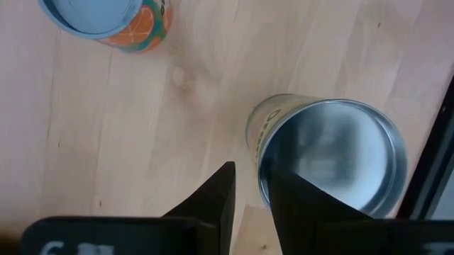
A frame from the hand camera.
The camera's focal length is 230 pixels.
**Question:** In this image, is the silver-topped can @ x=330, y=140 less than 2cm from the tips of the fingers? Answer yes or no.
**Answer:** No

